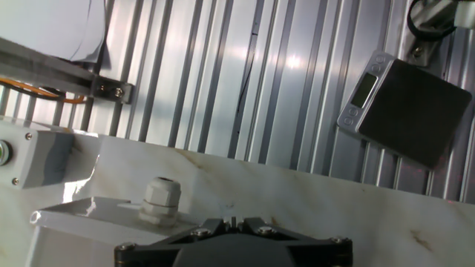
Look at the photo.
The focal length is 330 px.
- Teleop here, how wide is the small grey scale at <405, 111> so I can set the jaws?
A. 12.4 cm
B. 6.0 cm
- A.
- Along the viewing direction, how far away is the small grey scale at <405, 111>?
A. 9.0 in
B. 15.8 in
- B.
